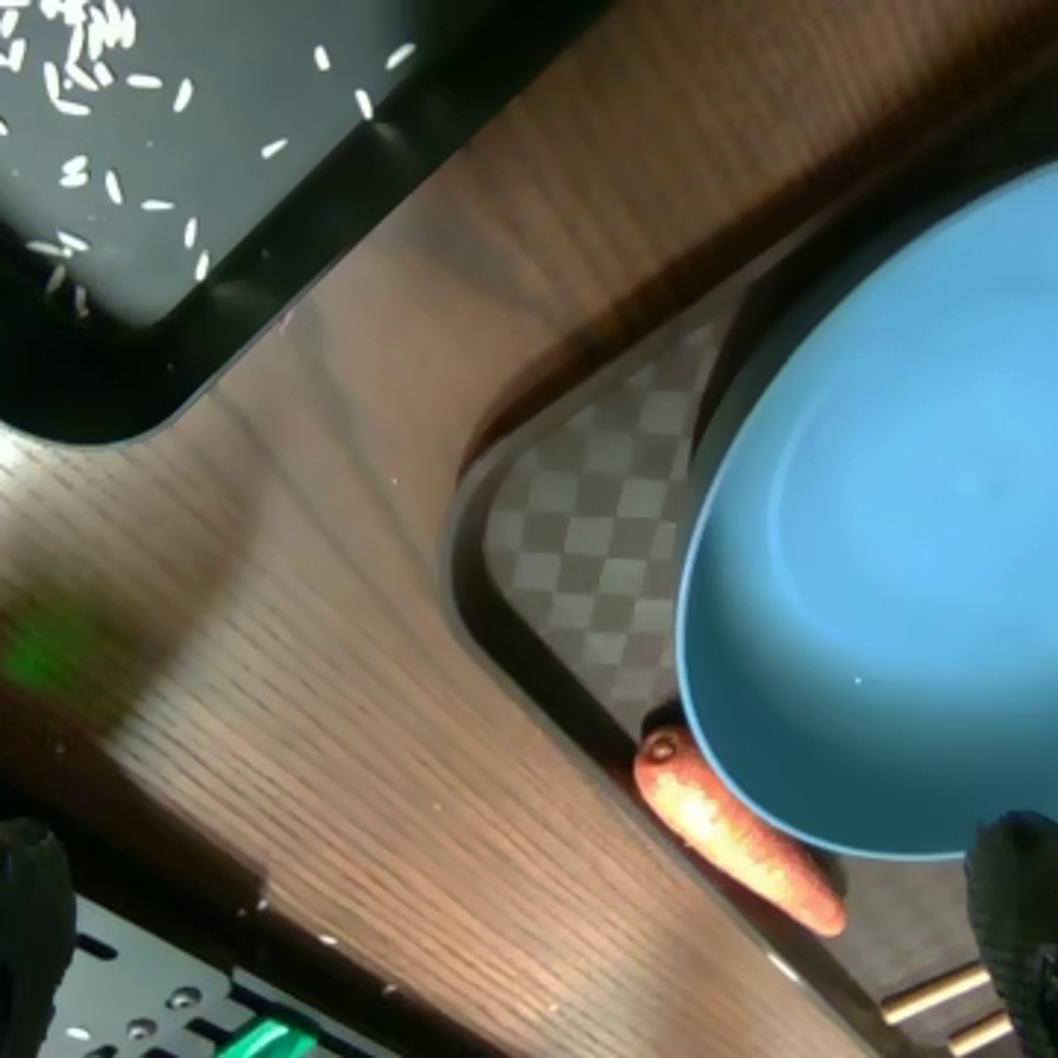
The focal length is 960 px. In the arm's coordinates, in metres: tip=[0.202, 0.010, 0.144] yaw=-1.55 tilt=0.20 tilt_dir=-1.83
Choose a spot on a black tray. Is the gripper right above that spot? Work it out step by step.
Black tray: pixel (245, 177)
Where the gripper would land: (386, 361)
Error right in the image ≈ -0.027 m
Error up in the image ≈ 0.043 m
Image right, in the arm's axes = (cos(yaw), sin(yaw)) = (cos(-1.55), sin(-1.55)) = (0.021, -1.000)
Image up, in the arm's axes = (-sin(yaw), cos(yaw)) = (1.000, 0.021)
Move = error right × image right + error up × image up = -0.027 × (0.021, -1.000) + 0.043 × (1.000, 0.021) = (0.042, 0.028) m
Target = tip + move = (0.202, 0.010) + (0.042, 0.028) = (0.244, 0.038) m
Distance to move = √(0.042² + 0.028²) = 0.050 m
Lined up (within 0.02 m)? 0.050 ≥ 0.02, so no
